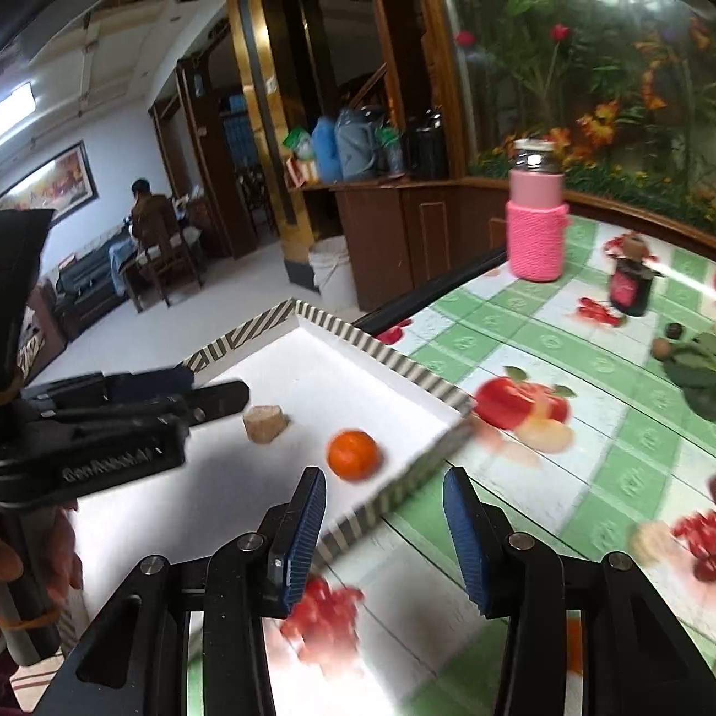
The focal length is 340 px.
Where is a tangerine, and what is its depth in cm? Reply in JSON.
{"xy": [353, 453], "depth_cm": 20.5}
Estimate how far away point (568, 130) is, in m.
0.756
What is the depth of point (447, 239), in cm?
135.1
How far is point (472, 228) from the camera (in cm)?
126.4
